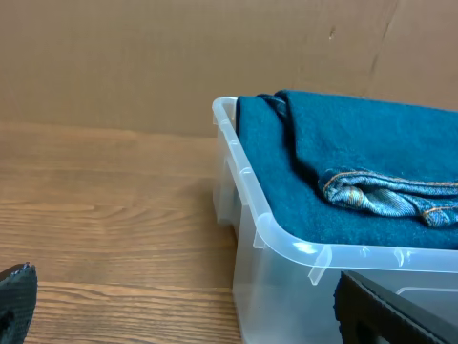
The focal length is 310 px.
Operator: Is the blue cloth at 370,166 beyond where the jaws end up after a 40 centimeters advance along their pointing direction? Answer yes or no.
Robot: No
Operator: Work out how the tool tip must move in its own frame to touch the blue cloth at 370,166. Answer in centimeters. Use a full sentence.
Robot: In the end effector's own frame, reaching the blue cloth at 370,166 takes a move of 15.9 centimeters right, 3.9 centimeters down and 17.0 centimeters forward.
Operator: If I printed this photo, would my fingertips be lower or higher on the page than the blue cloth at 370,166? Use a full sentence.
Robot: The fingertips are lower in the photo.
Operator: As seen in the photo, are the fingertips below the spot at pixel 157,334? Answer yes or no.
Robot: No.
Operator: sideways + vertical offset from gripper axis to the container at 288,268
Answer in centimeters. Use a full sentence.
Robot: In the tool frame, pointing the fingers straight at the container at 288,268 calls for a shift of 5.9 centimeters right and 5.2 centimeters down.
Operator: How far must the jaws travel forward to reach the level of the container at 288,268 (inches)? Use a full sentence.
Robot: Depth-wise, along the approach, the container at 288,268 lies in front of the fingers by 2.4 inches.
